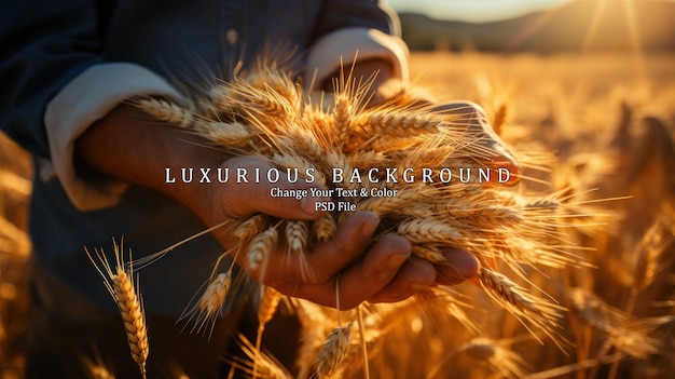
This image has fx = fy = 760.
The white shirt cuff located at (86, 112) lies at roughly 50.7 centimetres from the camera.
